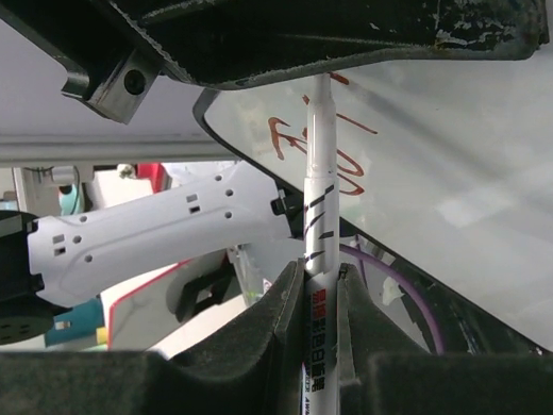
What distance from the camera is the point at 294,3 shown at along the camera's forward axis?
0.098m

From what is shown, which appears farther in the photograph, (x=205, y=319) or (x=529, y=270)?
(x=205, y=319)

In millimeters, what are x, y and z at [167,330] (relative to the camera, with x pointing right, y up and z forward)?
(-282, -324, 1263)

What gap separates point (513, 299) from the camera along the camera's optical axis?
10.26 inches

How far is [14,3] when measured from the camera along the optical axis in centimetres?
10.4

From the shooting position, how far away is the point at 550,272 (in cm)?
21.3

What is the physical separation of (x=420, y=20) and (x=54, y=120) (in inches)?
25.28

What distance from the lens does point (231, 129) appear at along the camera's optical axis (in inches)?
8.47

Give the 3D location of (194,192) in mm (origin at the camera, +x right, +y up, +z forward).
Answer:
(-64, 12, 378)

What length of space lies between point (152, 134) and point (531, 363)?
0.723 meters

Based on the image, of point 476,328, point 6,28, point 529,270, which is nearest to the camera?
point 529,270

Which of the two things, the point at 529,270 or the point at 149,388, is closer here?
the point at 149,388

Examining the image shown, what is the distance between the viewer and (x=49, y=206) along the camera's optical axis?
911mm

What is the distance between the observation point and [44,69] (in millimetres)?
579

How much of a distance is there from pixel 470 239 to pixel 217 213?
0.651 feet

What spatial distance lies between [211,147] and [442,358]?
2.417 feet

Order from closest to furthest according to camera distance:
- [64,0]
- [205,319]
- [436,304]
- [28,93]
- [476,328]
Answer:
[64,0]
[476,328]
[436,304]
[28,93]
[205,319]

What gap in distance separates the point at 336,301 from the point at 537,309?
0.205m

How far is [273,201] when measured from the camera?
1.206ft

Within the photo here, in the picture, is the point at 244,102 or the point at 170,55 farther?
the point at 244,102

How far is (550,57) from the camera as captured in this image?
132 millimetres

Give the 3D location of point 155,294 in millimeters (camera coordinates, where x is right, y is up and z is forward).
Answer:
(-262, -192, 1067)
